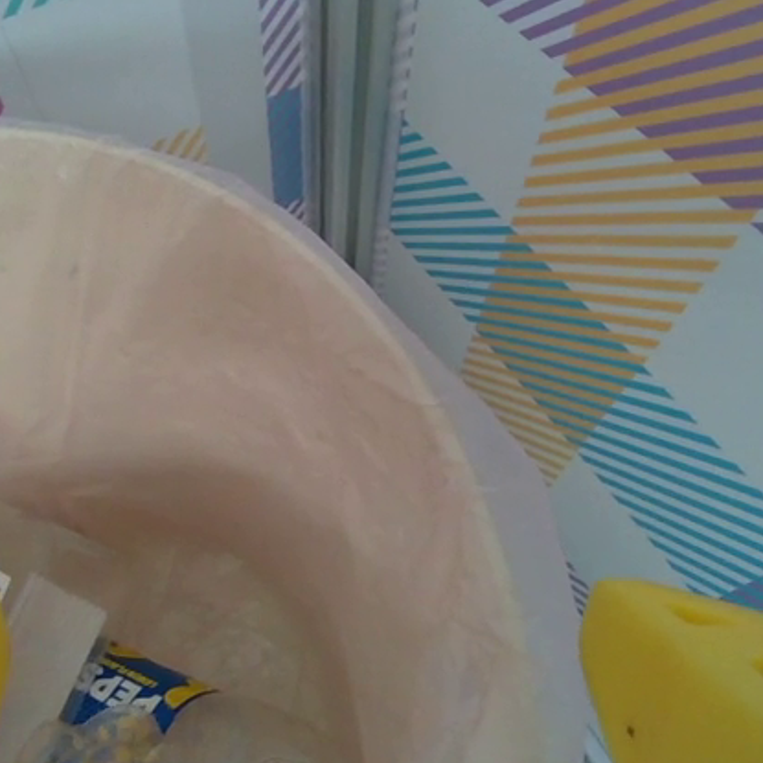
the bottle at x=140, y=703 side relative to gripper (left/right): left
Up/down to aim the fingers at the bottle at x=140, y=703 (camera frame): down
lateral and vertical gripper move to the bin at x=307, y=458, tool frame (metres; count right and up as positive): 0.01, -0.06
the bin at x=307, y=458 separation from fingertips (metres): 0.13
